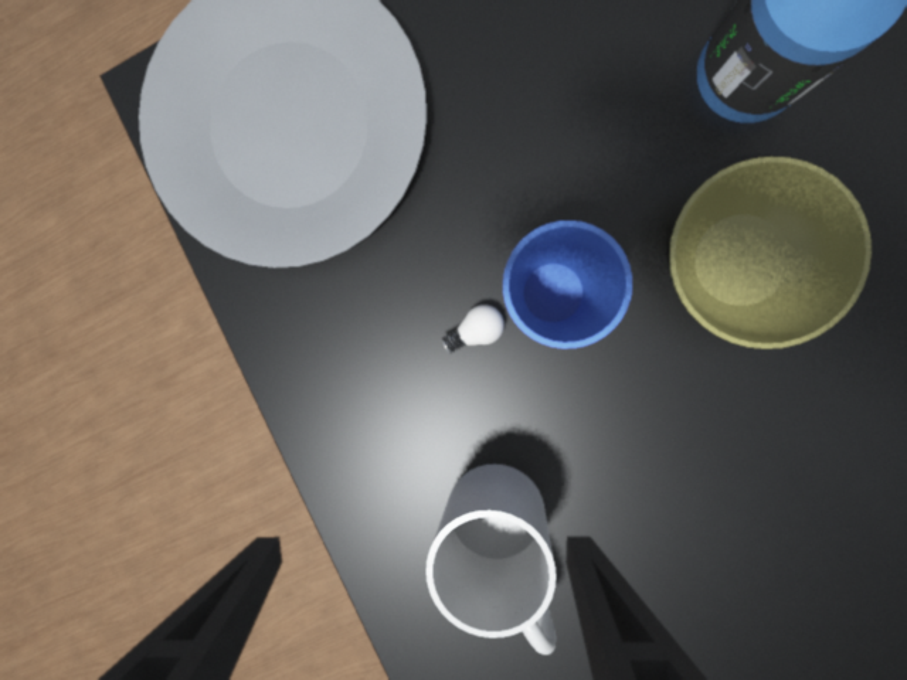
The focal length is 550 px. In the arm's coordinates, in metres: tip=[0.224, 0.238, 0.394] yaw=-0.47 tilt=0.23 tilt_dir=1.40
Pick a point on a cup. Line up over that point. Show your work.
Cup: at (567, 284)
Going straight down, the gripper lands at: (488, 379)
Gap right in the picture ≈ 0.056 m
Gap up in the picture ≈ 0.067 m
Picture right, in the arm's axes = (cos(yaw), sin(yaw)) = (cos(-0.47), sin(-0.47)) = (0.892, -0.453)
Picture up, in the arm's axes = (-sin(yaw), cos(yaw)) = (0.453, 0.892)
Move = gap right · picture right + gap up · picture up = 0.056 · (0.892, -0.453) + 0.067 · (0.453, 0.892) = (0.080, 0.034) m
Target = tip + move = (0.224, 0.238) + (0.080, 0.034) = (0.304, 0.272) m
Distance to move = √(0.080² + 0.034²) = 0.087 m
Already lined up (within 0.02 m)? 0.087 ≥ 0.02, so no
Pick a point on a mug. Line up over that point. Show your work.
Mug: at (495, 557)
Going straight down, the gripper lands at: (488, 379)
Gap right in the picture ≈ 0.003 m
Gap up in the picture ≈ -0.129 m
Picture right, in the arm's axes = (cos(yaw), sin(yaw)) = (cos(-0.47), sin(-0.47)) = (0.892, -0.453)
Picture up, in the arm's axes = (-sin(yaw), cos(yaw)) = (0.453, 0.892)
Move = gap right · picture right + gap up · picture up = 0.003 · (0.892, -0.453) + (-0.129) · (0.453, 0.892) = (-0.056, -0.116) m
Target = tip + move = (0.224, 0.238) + (-0.056, -0.116) = (0.168, 0.122) m
Distance to move = √((-0.056)² + (-0.116)²) = 0.129 m
Already lined up (within 0.02 m)? 0.129 ≥ 0.02, so no
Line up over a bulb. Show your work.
Bulb: at (475, 329)
Going straight down, the gripper lands at: (488, 379)
Gap right in the picture ≈ -0.007 m
Gap up in the picture ≈ 0.037 m
Picture right, in the arm's axes = (cos(yaw), sin(yaw)) = (cos(-0.47), sin(-0.47)) = (0.892, -0.453)
Picture up, in the arm's axes = (-sin(yaw), cos(yaw)) = (0.453, 0.892)
Move = gap right · picture right + gap up · picture up = -0.007 · (0.892, -0.453) + 0.037 · (0.453, 0.892) = (0.011, 0.036) m
Target = tip + move = (0.224, 0.238) + (0.011, 0.036) = (0.235, 0.274) m
Distance to move = √(0.011² + 0.036²) = 0.038 m
Already lined up (within 0.02 m)? 0.038 ≥ 0.02, so no
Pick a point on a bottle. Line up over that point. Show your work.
Bottle: at (784, 51)
Going straight down, the gripper lands at: (488, 379)
Gap right in the picture ≈ 0.159 m
Gap up in the picture ≈ 0.179 m
Picture right, in the arm's axes = (cos(yaw), sin(yaw)) = (cos(-0.47), sin(-0.47)) = (0.892, -0.453)
Picture up, in the arm's axes = (-sin(yaw), cos(yaw)) = (0.453, 0.892)
Move = gap right · picture right + gap up · picture up = 0.159 · (0.892, -0.453) + 0.179 · (0.453, 0.892) = (0.223, 0.088) m
Target = tip + move = (0.224, 0.238) + (0.223, 0.088) = (0.447, 0.326) m
Distance to move = √(0.223² + 0.088²) = 0.240 m
Already lined up (within 0.02 m)? 0.240 ≥ 0.02, so no
